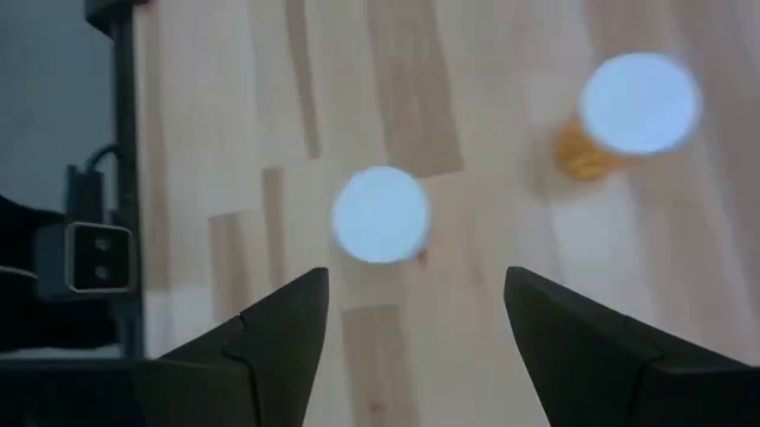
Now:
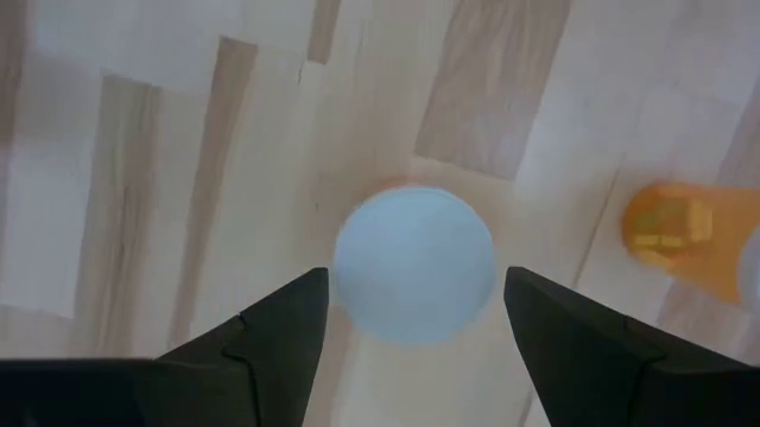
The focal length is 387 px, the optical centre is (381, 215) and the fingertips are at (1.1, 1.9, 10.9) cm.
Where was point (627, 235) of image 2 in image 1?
[562, 164]
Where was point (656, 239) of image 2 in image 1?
[580, 159]
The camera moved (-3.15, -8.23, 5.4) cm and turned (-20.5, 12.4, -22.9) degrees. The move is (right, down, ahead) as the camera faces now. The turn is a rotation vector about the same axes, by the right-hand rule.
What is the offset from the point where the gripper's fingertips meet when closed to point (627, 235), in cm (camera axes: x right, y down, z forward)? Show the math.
Same point in image 1: (562, 164)
Lens distortion: small
With the camera's turn undone = (562, 164) rotated by (20.5, -12.4, 22.9) degrees = (512, 86)
Parallax in y = 86 - 235 = -149 px
Pixels from centre = 86 - 215 = -129 px
Depth = (focal length · move down - pixels from centre · move ahead) / parallax = (387 · (-8.23) - (-129) · 5.4) / (-149) = (-3185.01 - (-696.6)) / (-149) = -2488.41 / (-149) = 16.7 cm
Right of the camera = (x - centre x) · depth / focal length = (627 - 381) · 16.7 / 387 = 10.6 cm
Down from the camera = (y - centre y) · depth / focal length = (235 - 215) · 16.7 / 387 = 0.9 cm
Offset = (right, down, depth) - fingertips = (10.6, 0.9, 16.7) - (1.1, 1.9, 10.9) = (9.5, -1.0, 5.8) cm
Between the fingers? no
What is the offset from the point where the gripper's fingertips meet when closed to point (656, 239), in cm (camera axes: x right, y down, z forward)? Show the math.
Same point in image 1: (580, 159)
Lens distortion: small
With the camera's turn undone = (580, 159) rotated by (20.5, -12.4, 22.9) degrees = (529, 89)
Parallax in y = 89 - 239 = -150 px
Pixels from centre = 89 - 215 = -126 px
Depth = (focal length · move down - pixels from centre · move ahead) / parallax = (387 · (-8.23) - (-126) · 5.4) / (-150) = (-3185.01 - (-680.4)) / (-150) = -2504.61 / (-150) = 16.7 cm
Right of the camera = (x - centre x) · depth / focal length = (656 - 381) · 16.7 / 387 = 11.9 cm
Down from the camera = (y - centre y) · depth / focal length = (239 - 215) · 16.7 / 387 = 1.0 cm
Offset = (right, down, depth) - fingertips = (11.9, 1.0, 16.7) - (1.1, 1.9, 10.9) = (10.8, -0.9, 5.8) cm
Between the fingers? no
